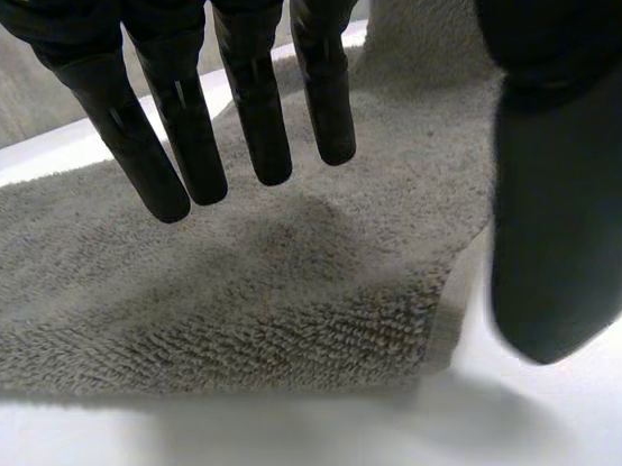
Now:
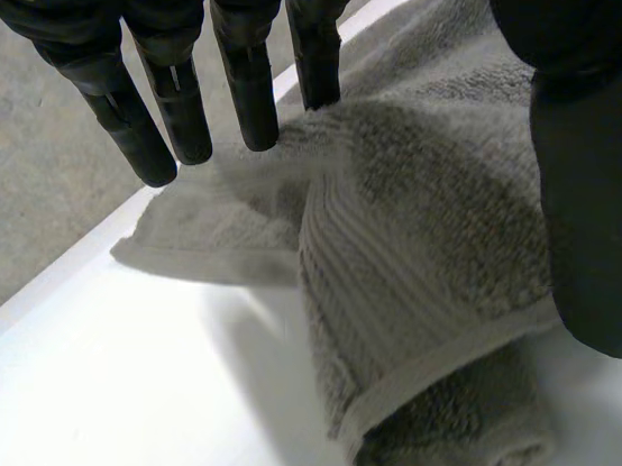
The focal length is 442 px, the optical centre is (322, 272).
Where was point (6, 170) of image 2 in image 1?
out of view
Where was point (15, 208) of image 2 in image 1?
out of view
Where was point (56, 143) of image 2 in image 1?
out of view
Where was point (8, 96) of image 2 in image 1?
out of view
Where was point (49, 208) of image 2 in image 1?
out of view
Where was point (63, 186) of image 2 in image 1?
out of view
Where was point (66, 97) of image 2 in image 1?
out of view
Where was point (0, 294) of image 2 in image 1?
out of view
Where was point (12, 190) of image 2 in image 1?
out of view
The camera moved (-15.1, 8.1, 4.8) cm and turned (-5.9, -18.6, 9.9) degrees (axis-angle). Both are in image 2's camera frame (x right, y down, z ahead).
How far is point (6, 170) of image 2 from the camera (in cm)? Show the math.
Same point in image 1: out of view, so can't triangulate
Depth ≈ 53.0 cm
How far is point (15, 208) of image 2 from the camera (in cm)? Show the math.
Same point in image 1: out of view, so can't triangulate
Depth ≈ 54.6 cm
